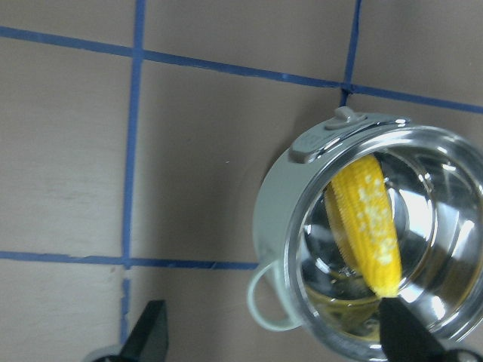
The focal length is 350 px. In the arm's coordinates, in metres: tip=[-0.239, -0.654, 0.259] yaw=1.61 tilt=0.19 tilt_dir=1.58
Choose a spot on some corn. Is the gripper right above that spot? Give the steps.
Corn: pixel (358, 207)
Where the gripper would land: (212, 205)
Gap right in the image ≈ 0.136 m
Gap up in the image ≈ 0.008 m
Image right, in the arm's axes = (cos(yaw), sin(yaw)) = (cos(1.61), sin(1.61)) = (-0.039, 0.999)
Image up, in the arm's axes = (-sin(yaw), cos(yaw)) = (-0.999, -0.039)
Move = gap right · image right + gap up · image up = 0.136 · (-0.039, 0.999) + 0.008 · (-0.999, -0.039) = (-0.013, 0.136) m
Target = tip + move = (-0.239, -0.654) + (-0.013, 0.136) = (-0.252, -0.518) m
Length of the move = √((-0.013)² + 0.136²) = 0.137 m
Lined up (within 0.02 m)? 0.137 ≥ 0.02, so no
